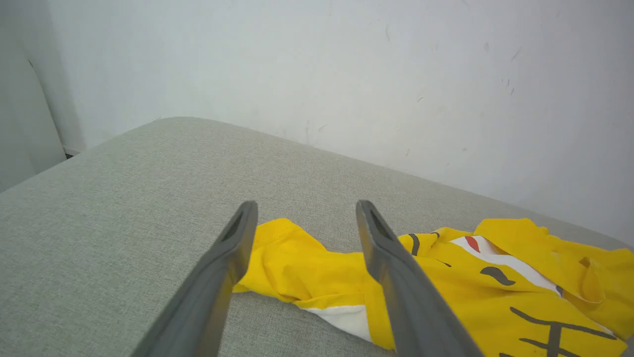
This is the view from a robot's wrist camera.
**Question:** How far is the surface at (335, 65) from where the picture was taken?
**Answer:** 54.3 centimeters

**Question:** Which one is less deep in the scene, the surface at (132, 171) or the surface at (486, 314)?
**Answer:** The surface at (486, 314)

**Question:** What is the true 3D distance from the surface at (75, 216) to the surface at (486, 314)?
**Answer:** 36.5 centimeters

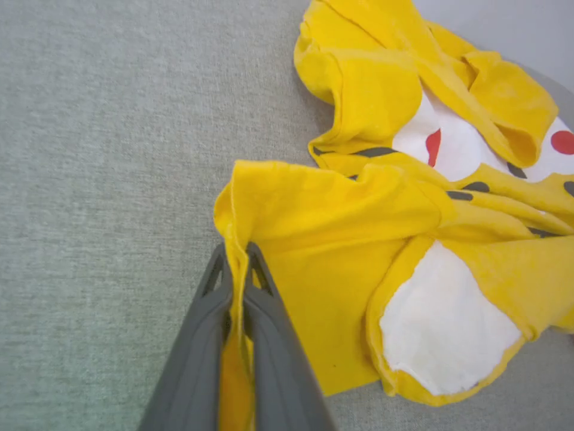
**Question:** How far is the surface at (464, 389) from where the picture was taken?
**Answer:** 13.7 centimeters

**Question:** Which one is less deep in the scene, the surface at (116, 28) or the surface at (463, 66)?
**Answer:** The surface at (116, 28)

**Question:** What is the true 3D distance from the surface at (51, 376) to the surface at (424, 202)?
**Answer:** 15.6 centimeters

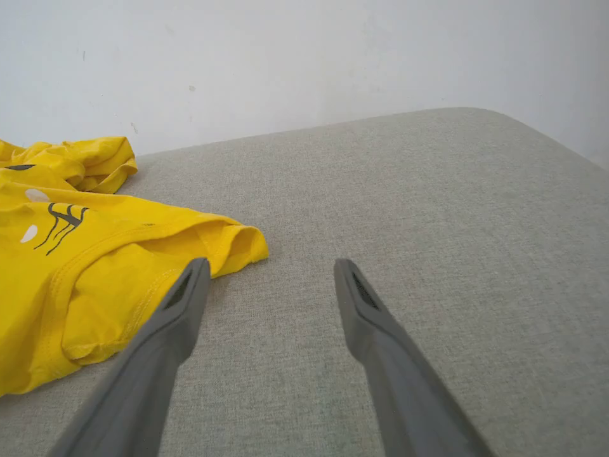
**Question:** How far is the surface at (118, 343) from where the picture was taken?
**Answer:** 15.7 centimeters

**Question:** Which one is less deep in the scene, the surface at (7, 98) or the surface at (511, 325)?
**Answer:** The surface at (511, 325)

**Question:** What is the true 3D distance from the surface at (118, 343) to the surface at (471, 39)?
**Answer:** 62.2 centimeters

